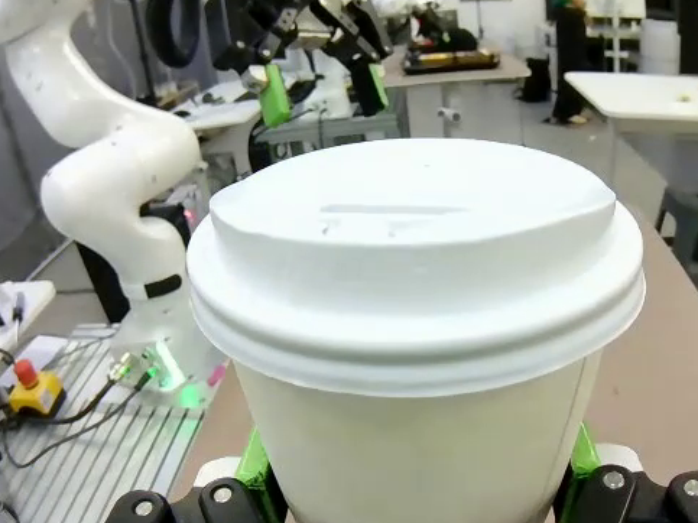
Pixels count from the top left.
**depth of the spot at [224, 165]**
~2.392m

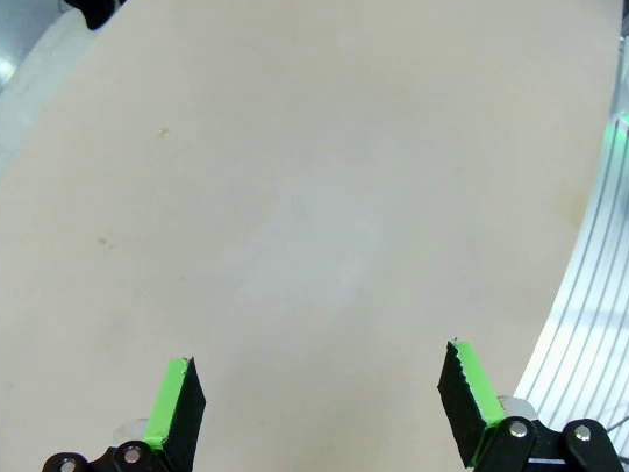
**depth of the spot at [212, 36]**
~0.435m

